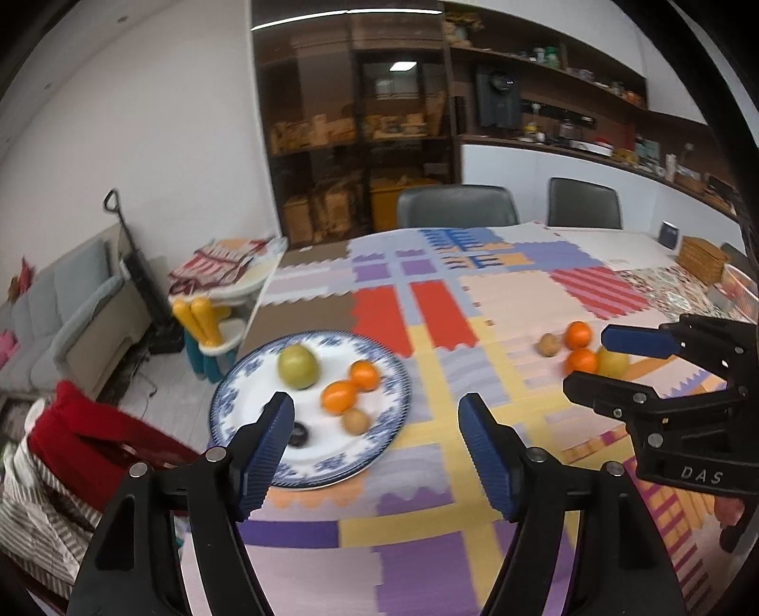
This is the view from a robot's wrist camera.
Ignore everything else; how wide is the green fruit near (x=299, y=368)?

Somewhere near 4.8cm.

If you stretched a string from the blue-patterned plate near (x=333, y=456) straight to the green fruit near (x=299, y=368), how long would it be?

Looks like 10.1cm.

